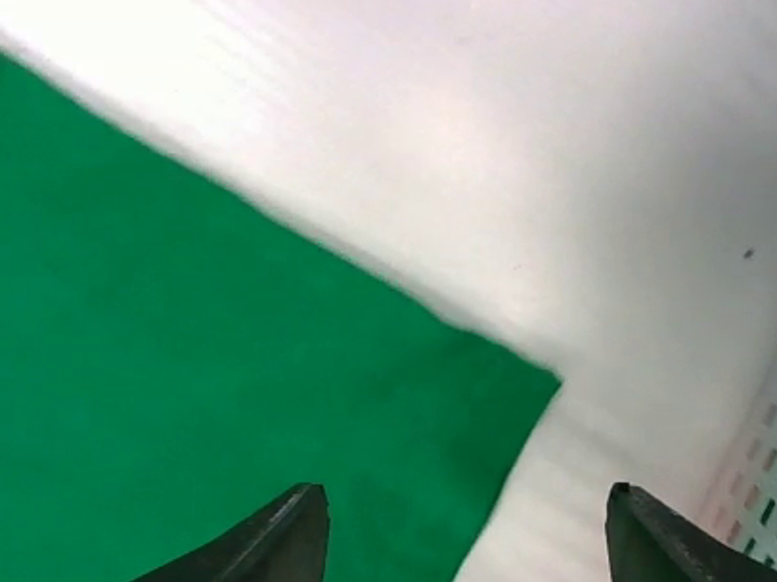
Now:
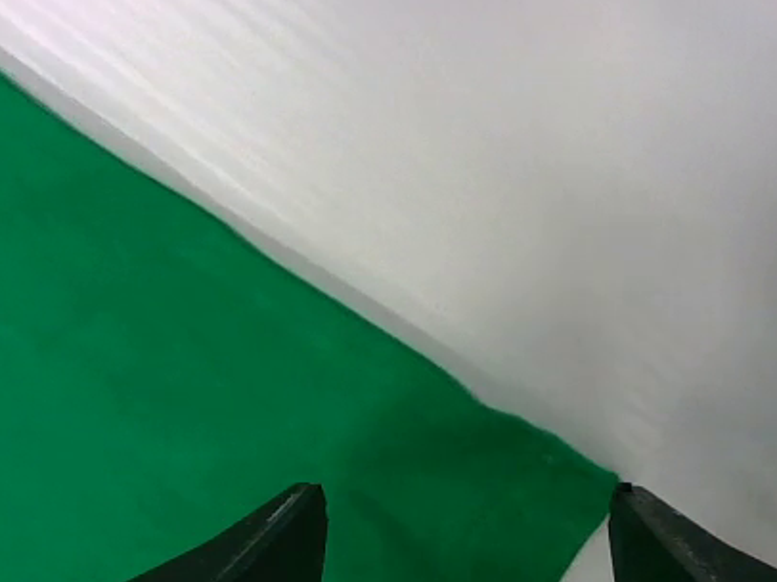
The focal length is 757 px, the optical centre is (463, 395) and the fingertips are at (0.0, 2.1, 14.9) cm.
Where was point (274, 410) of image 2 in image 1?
[287, 339]
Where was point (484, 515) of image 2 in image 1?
[454, 410]
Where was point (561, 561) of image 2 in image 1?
[517, 444]
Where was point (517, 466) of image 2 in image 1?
[476, 368]
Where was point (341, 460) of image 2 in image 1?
[342, 374]
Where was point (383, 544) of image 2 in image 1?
[378, 440]
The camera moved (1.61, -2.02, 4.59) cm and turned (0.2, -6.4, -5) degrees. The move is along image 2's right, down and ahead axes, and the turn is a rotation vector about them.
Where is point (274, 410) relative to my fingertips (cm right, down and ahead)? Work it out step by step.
In image 1: (287, 339)
Lens distortion: small
Corrected for the turn = (287, 339) rotated by (-0.2, 6.4, 5) degrees = (379, 332)
Disparity in x = 379 − 274 = 105 px
Pixels from centre = 379 − 463 = -84 px
Depth = (focal length × move right − pixels from centre × move ahead) / disparity = (757 × 1.61 − (-84) × 4.59) / 105 = (1218.77 − (-385.56)) / 105 = 1604.33 / 105 = 15.3 cm
Right of the camera = (x − centre x) × depth / focal length = (274 − 463) × 15.3 / 757 = -3.8 cm
Down from the camera = (y − centre y) × depth / focal length = (410 − 395) × 15.3 / 757 = 0.3 cm
Offset = (right, down, depth) − fingertips = (-3.8, 0.3, 15.3) − (0.0, 2.1, 14.9) = (-3.8, -1.8, 0.4) cm
Between the fingers? no
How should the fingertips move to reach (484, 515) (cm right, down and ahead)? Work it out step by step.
In image 1: (454, 410)
Lens distortion: small
Corrected for the turn = (454, 410) rotated by (-0.2, 6.4, 5) degrees = (537, 416)
Disparity in y = 416 − 515 = -99 px
Pixels from centre = 416 − 395 = 21 px
Depth = (focal length × move down − pixels from centre × move ahead) / disparity = (757 × (-2.02) − 21 × 4.59) / (-99) = (-1529.14 − 96.39) / (-99) = -1625.53 / (-99) = 16.4 cm
Right of the camera = (x − centre x) × depth / focal length = (484 − 463) × 16.4 / 757 = 0.5 cm
Down from the camera = (y − centre y) × depth / focal length = (515 − 395) × 16.4 / 757 = 2.6 cm
Offset = (right, down, depth) − fingertips = (0.5, 2.6, 16.4) − (0.0, 2.1, 14.9) = (0.5, 0.5, 1.5) cm
Between the fingers? maybe
